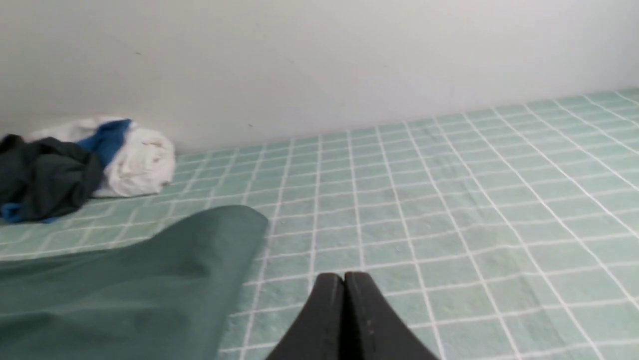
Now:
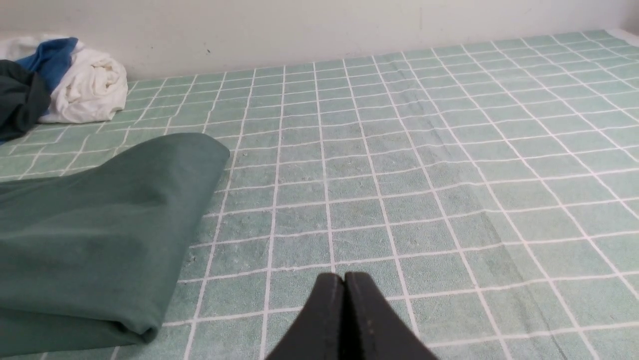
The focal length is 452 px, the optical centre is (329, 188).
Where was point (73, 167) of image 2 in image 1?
[121, 239]
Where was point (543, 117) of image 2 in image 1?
[578, 177]
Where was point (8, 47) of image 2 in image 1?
[70, 130]
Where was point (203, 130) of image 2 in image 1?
[244, 200]
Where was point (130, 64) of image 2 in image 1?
[178, 140]
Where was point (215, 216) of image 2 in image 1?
[254, 284]
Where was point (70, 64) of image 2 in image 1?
[122, 142]
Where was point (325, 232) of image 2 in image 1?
hidden
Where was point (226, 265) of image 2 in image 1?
[264, 334]
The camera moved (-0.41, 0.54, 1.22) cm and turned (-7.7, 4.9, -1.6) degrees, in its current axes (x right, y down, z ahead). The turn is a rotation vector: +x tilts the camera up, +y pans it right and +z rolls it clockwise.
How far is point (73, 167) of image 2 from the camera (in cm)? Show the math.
In image 1: (121, 239)
Lens distortion: small
Corrected for the turn = (121, 239) rotated by (7.7, -4.9, 1.6) degrees = (73, 172)
Shift in y = 172 − 167 = 5 px, too small to triangulate
Estimated depth ≈ 51.5 cm
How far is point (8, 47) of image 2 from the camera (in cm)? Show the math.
In image 1: (70, 130)
Lens distortion: small
Corrected for the turn = (70, 130) rotated by (7.7, -4.9, 1.6) degrees = (10, 53)
Shift in y = 53 − 47 = 6 px, too small to triangulate
Estimated depth ≈ 69.6 cm
